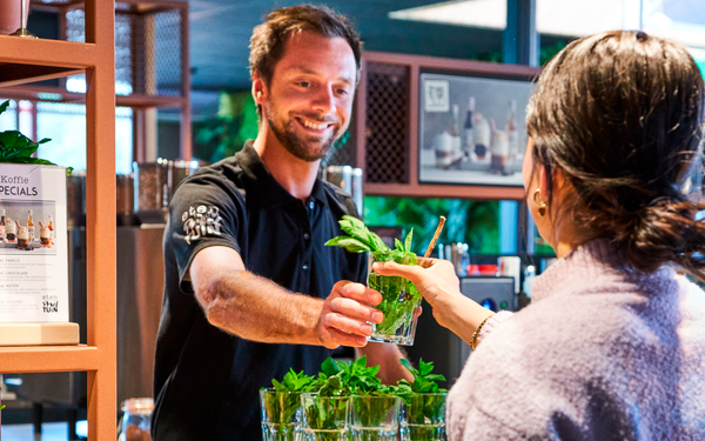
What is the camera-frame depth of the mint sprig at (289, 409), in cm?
145.3
